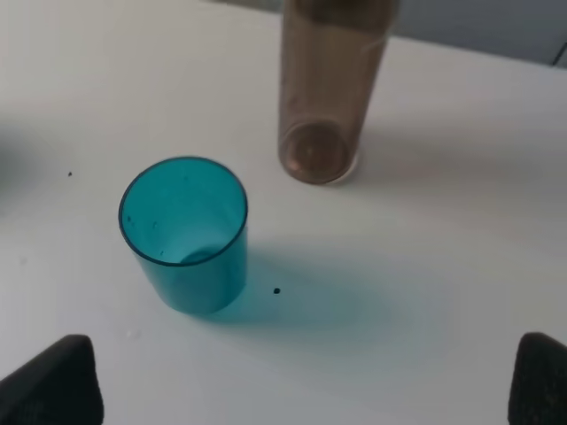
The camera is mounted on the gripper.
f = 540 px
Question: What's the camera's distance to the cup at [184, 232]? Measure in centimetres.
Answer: 38.6cm.

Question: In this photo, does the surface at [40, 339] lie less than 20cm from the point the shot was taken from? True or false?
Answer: False.

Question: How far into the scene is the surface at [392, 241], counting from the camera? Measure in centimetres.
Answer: 41.2cm.

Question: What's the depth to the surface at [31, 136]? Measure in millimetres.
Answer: 432mm.

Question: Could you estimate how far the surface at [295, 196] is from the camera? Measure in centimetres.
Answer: 42.6cm.

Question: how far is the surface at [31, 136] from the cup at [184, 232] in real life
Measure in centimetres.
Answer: 15.6cm.

